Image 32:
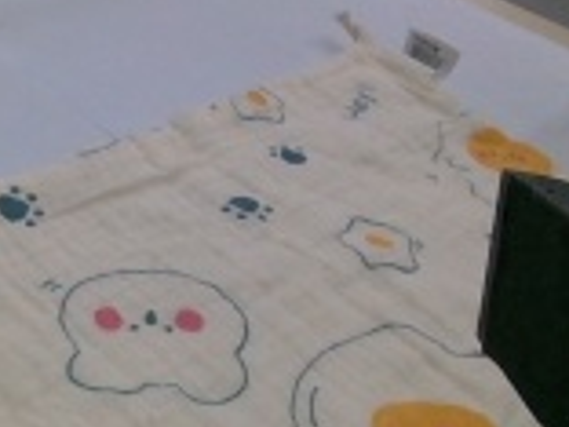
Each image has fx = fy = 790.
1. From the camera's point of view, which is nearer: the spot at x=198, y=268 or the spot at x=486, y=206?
the spot at x=198, y=268
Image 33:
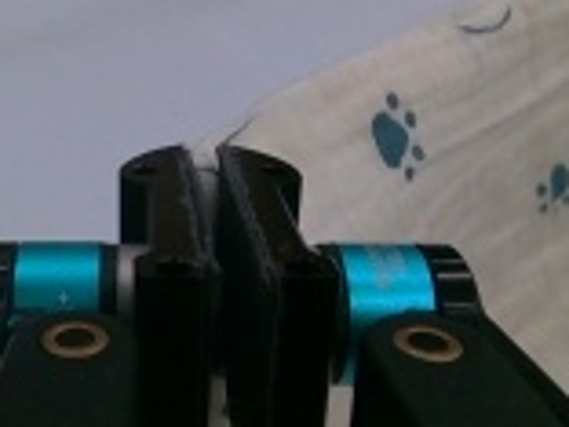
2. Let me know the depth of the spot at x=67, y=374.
~6.5 cm
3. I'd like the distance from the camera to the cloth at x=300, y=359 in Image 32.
~22.9 cm
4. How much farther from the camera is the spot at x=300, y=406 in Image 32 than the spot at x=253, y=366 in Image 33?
13.1 cm
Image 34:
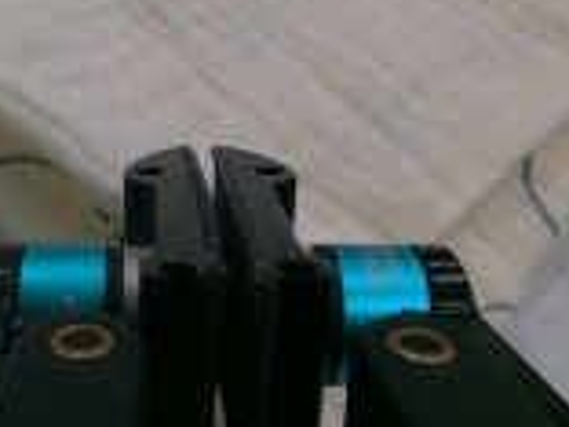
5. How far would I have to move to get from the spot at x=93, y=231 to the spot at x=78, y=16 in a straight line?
~6.4 cm
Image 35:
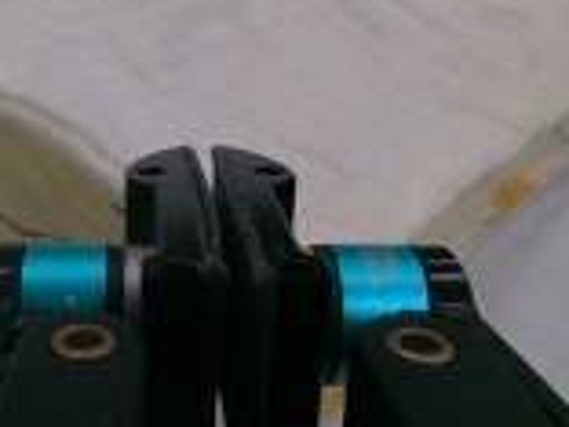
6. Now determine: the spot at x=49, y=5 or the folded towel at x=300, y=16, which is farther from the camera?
the folded towel at x=300, y=16
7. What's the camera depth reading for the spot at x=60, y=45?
~18.3 cm
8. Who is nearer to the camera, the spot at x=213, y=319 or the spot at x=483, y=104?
the spot at x=213, y=319
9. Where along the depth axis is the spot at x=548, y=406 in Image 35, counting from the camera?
~7.2 cm
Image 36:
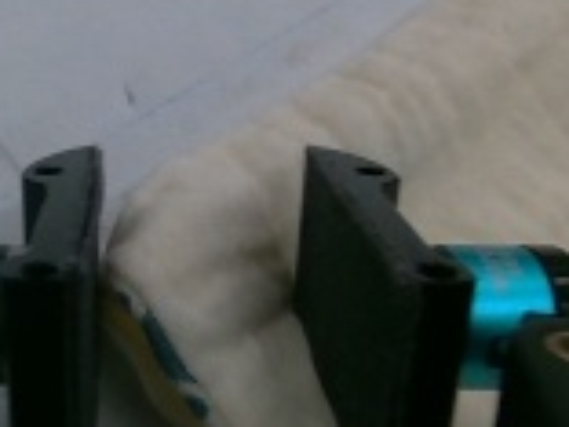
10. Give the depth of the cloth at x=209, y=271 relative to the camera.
~9.3 cm
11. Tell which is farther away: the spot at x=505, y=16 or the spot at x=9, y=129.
the spot at x=505, y=16
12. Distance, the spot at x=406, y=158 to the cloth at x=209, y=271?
~3.5 cm
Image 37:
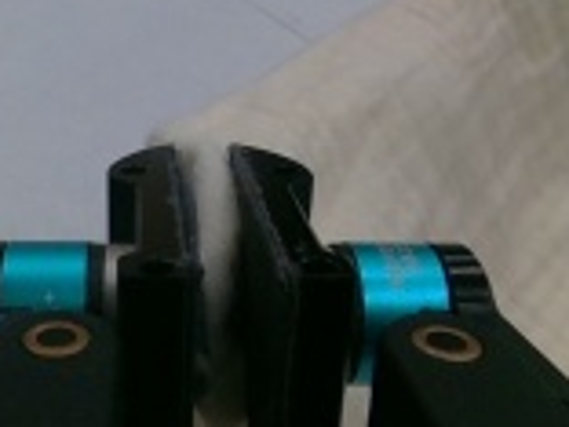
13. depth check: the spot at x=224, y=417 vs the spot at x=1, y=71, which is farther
the spot at x=1, y=71
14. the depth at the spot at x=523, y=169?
~21.7 cm
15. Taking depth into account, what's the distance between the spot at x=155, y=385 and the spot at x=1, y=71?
~15.8 cm
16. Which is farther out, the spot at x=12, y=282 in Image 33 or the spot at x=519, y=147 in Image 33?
the spot at x=519, y=147 in Image 33
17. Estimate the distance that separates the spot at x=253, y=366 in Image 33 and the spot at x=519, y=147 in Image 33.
~14.1 cm
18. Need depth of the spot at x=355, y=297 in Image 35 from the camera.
~8.3 cm
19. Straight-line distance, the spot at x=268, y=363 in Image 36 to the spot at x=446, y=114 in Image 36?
~4.8 cm
